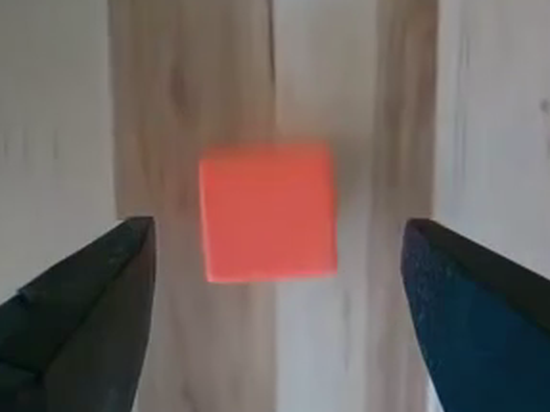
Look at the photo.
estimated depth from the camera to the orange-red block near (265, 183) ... 14.4 centimeters
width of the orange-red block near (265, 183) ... 3.1 centimeters
